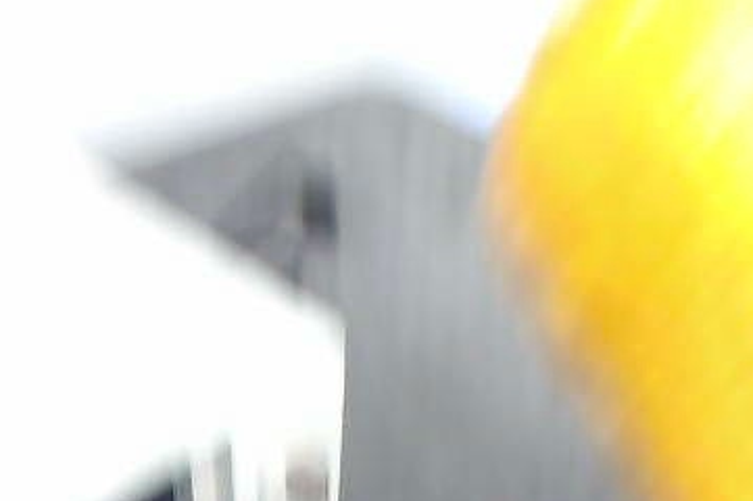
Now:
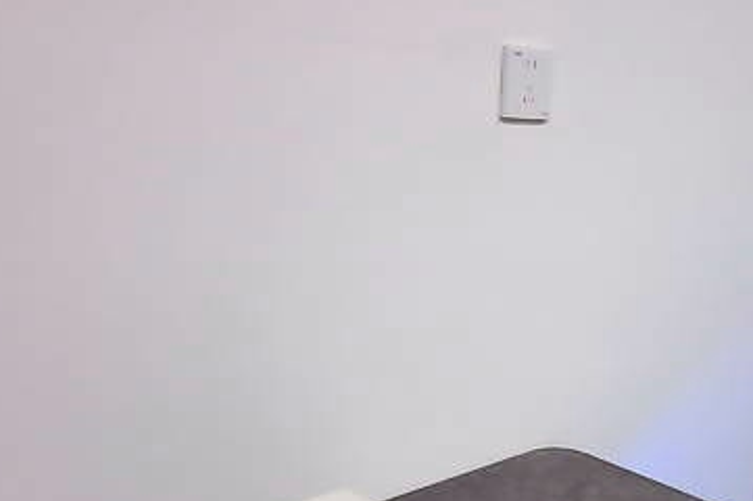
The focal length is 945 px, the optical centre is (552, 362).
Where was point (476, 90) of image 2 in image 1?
out of view
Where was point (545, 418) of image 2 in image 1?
[374, 55]
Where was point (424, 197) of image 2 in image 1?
out of view
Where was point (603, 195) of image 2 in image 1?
out of view
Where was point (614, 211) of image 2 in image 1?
out of view
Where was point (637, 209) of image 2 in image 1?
out of view
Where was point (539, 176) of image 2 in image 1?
out of view
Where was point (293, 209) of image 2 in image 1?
out of view
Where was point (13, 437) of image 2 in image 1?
out of view
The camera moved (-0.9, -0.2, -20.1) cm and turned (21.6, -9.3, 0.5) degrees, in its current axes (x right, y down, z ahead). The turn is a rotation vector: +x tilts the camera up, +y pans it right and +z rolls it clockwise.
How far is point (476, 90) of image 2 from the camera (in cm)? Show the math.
Match in image 1: out of view, so can't triangulate
Estimated depth ~ 109.9 cm
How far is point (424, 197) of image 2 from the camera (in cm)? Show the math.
Match in image 1: out of view, so can't triangulate
Estimated depth ~ 108.7 cm
